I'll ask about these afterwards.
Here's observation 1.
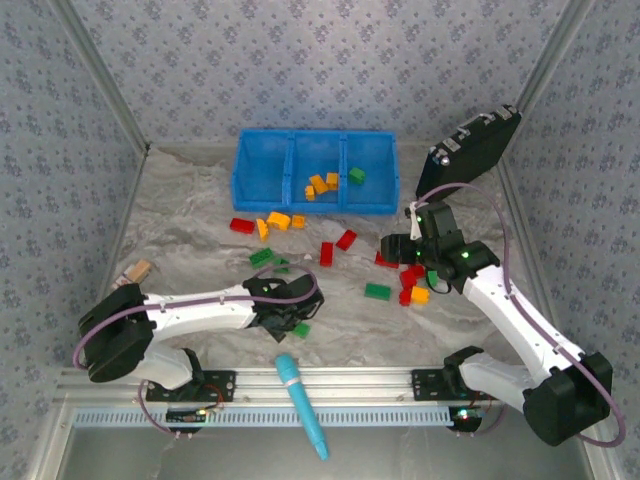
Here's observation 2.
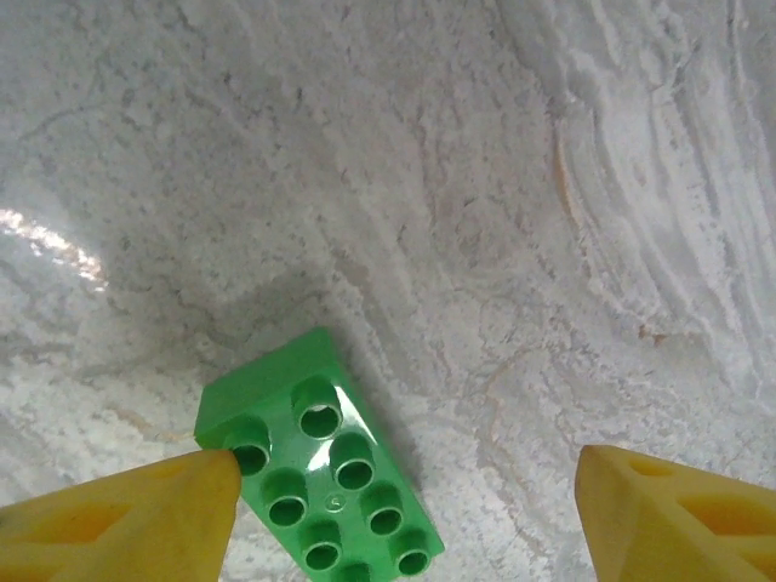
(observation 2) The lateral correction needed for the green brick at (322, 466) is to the left.
